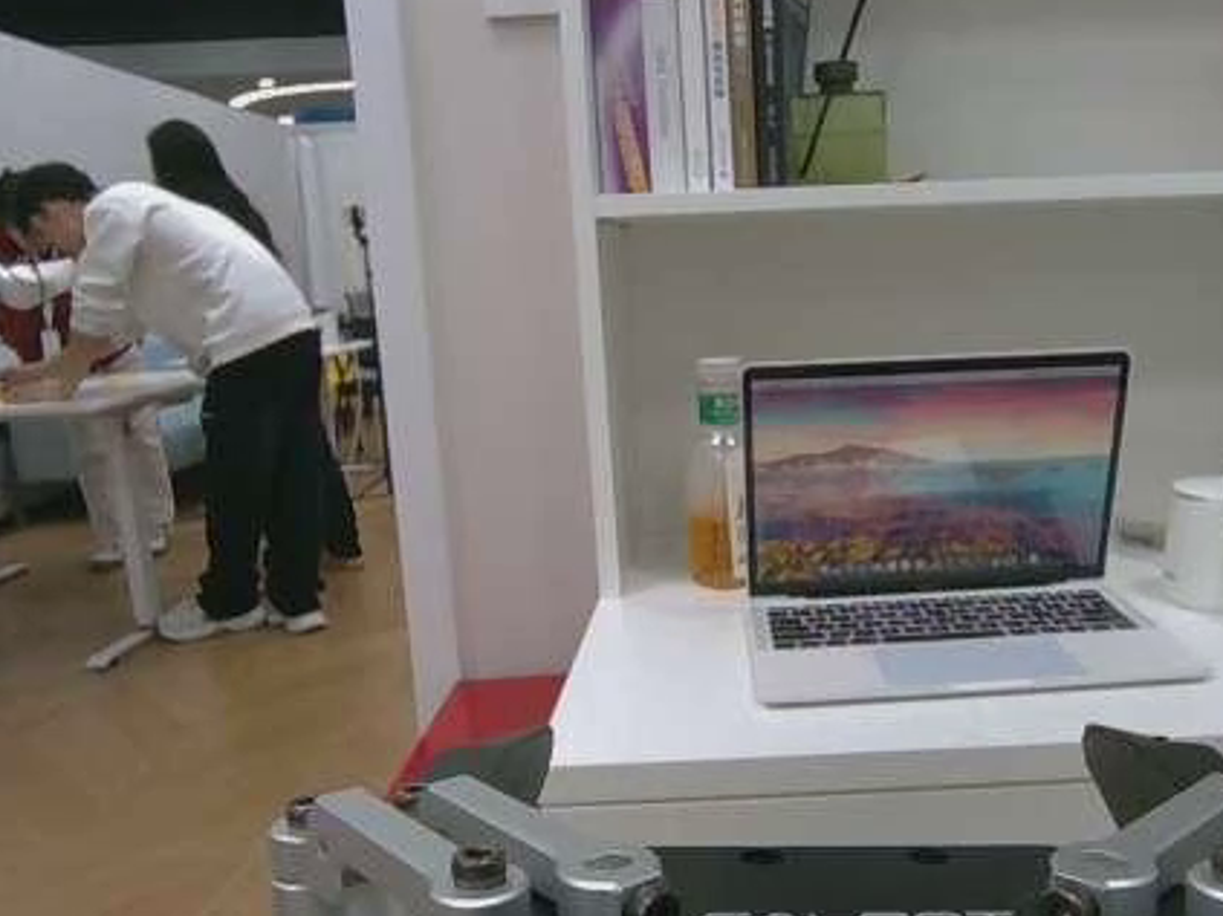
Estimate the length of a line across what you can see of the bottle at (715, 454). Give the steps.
Actual size ~ 20.2 cm
Edges: (715, 359), (715, 588)
Size in pixels = 588 - 359 = 229 px
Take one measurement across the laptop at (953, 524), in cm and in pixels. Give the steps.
Actual size ~ 29.8 cm
Edges: (748, 537), (1112, 514)
Size in pixels = sqrt((1112 - 748)**2 + (537 - 514)**2) = 365 px
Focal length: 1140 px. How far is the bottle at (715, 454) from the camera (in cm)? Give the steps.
Distance from the camera = focal length * actual size / size in pixels = 1140 * 20.2 / 229 = 100.6 cm
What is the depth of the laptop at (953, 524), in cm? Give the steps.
Distance from the camera = focal length * actual size / size in pixels = 1140 * 29.8 / 365 = 93.1 cm
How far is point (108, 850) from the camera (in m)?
2.129
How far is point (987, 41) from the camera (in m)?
1.142
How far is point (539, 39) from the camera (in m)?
1.139
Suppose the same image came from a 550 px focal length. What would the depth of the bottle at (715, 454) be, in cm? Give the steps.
Distance from the camera = focal length * actual size / size in pixels = 550 * 20.2 / 229 = 48.5 cm
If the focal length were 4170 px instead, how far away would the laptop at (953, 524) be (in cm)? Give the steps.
Distance from the camera = focal length * actual size / size in pixels = 4170 * 29.8 / 365 = 340.5 cm
